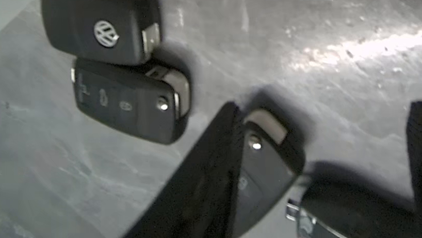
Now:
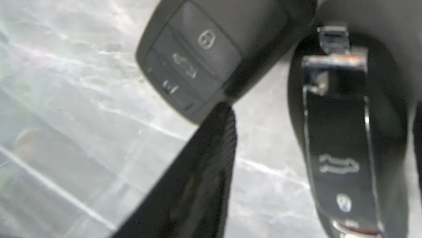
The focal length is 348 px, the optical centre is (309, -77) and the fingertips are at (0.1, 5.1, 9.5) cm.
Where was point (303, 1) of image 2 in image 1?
[297, 161]
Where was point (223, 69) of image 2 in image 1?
[251, 202]
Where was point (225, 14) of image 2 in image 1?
[253, 168]
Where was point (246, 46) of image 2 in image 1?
[265, 188]
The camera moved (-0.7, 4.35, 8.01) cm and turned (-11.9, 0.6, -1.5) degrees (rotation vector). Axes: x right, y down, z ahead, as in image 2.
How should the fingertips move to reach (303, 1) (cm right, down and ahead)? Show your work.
Match in image 1: (297, 161)
Lens distortion: small, but non-square pixels can throw off triangulation
Depth by eye ≈ 8.5 cm
Right of the camera = (x - centre x) · depth / focal length = (303 - 309) · 8.5 / 348 = -0.1 cm
Down from the camera = (y - centre y) · depth / focal length = (1 - (-77)) · 8.5 / 348 = 1.9 cm
Offset = (right, down, depth) - fingertips = (-0.1, 1.9, 8.5) - (0.1, 5.1, 9.5) = (-0.2, -3.2, -1.0) cm
Would closing now pinch that exact spot? no
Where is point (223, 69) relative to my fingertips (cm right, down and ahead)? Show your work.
Match in image 1: (251, 202)
Lens distortion: small, but non-square pixels can throw off triangulation
Depth by eye ≈ 9.1 cm
Right of the camera ≈ -2.3 cm
Down from the camera ≈ 3.6 cm
Offset = (right, down, depth) - fingertips = (-2.3, 3.6, 9.1) - (0.1, 5.1, 9.5) = (-2.4, -1.5, -0.4) cm
Would closing now pinch that exact spot? maybe
